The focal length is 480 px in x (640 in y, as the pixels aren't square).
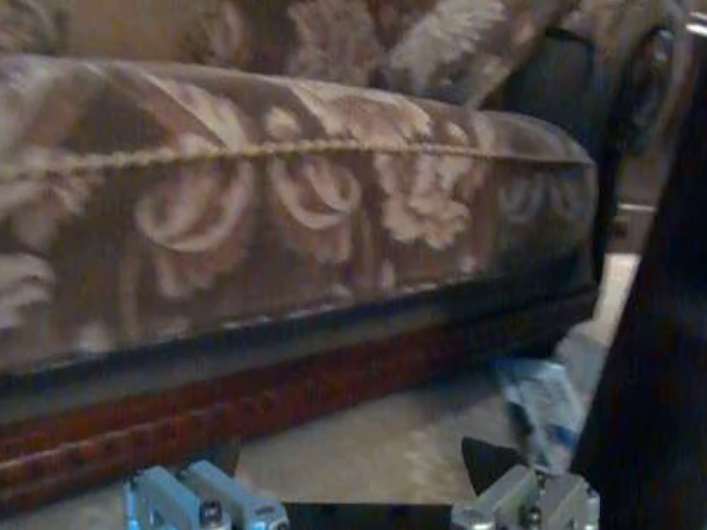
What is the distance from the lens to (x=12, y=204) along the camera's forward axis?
0.419m

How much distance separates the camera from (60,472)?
58.0 cm

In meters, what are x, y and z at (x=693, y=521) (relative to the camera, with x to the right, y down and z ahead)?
(0.390, 0.222, 0.556)

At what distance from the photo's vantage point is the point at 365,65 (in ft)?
4.341

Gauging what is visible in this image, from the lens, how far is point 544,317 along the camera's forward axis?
1215 mm

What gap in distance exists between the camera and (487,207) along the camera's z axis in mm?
827

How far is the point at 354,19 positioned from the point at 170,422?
0.949m

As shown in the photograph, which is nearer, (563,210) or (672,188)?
(672,188)

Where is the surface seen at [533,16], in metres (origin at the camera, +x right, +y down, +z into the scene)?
(0.427, -0.442, 1.175)

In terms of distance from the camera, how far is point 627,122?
3.719 ft

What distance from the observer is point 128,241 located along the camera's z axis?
0.484 meters

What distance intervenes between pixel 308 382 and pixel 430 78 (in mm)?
663

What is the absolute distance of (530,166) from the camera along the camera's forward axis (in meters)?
0.897

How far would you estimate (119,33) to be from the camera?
3.717 feet

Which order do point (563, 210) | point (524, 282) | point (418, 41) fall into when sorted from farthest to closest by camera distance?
point (418, 41) > point (524, 282) > point (563, 210)

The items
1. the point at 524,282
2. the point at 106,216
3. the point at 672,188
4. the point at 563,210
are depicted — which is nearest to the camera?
the point at 106,216

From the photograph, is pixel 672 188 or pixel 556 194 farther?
pixel 556 194

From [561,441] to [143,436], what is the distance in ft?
2.834

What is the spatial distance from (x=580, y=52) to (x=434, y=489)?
2.624 ft

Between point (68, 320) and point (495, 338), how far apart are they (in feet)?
2.934

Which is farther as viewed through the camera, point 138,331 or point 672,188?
point 672,188

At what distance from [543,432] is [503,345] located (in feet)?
0.545

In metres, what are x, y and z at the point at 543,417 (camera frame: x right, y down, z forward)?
(0.438, 0.265, 1.113)
